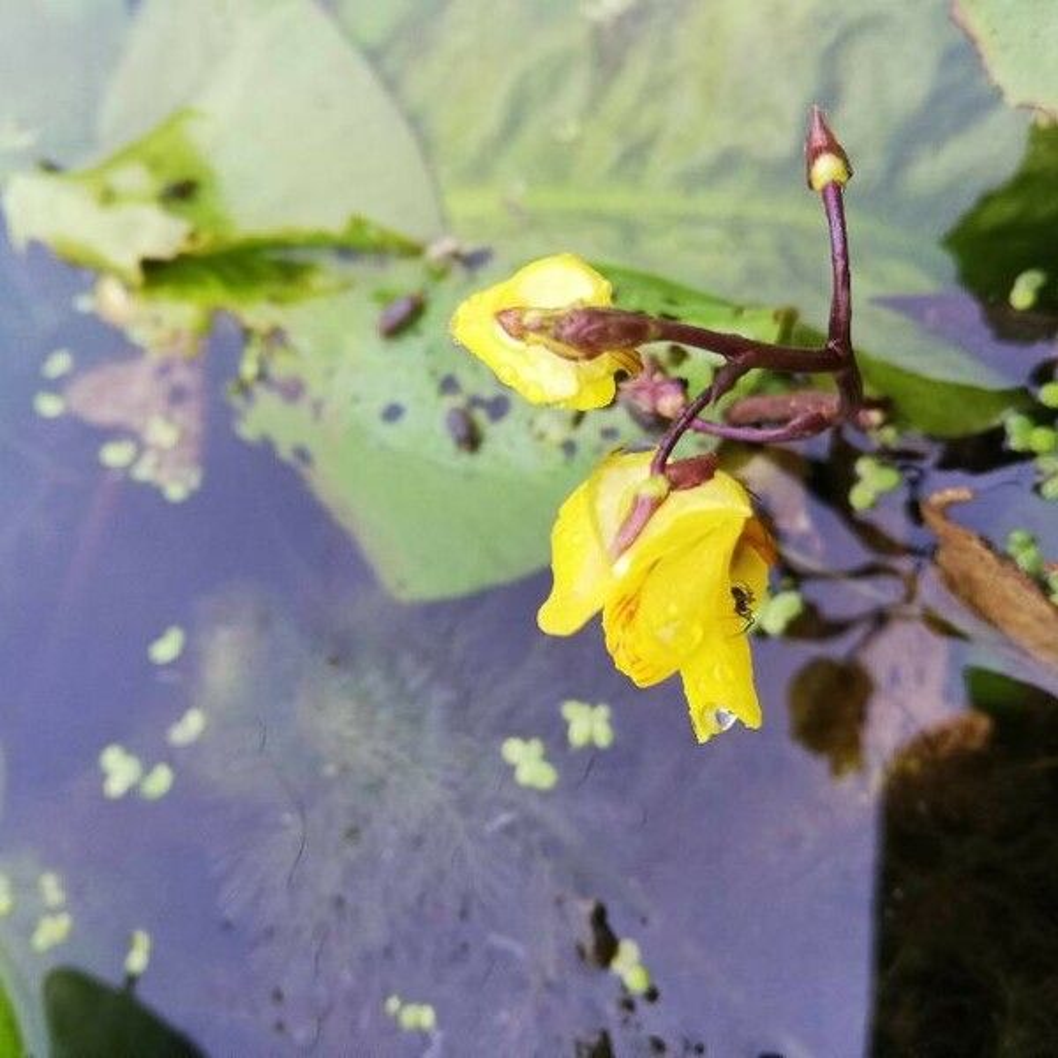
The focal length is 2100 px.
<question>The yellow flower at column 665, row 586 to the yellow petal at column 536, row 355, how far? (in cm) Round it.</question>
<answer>Approx. 2cm.</answer>
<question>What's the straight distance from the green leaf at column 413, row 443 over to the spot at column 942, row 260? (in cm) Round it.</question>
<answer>Approx. 5cm.</answer>
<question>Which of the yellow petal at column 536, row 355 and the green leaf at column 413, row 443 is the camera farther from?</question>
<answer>The green leaf.</answer>
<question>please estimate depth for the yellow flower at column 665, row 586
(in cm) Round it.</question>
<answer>Approx. 15cm.</answer>
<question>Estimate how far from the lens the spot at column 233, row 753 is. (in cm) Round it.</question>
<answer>Approx. 21cm.</answer>
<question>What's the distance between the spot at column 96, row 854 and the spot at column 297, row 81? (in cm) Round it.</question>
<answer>Approx. 8cm.</answer>
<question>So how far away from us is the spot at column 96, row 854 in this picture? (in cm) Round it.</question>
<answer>Approx. 21cm.</answer>
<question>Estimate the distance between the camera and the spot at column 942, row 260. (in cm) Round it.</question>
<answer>Approx. 20cm.</answer>
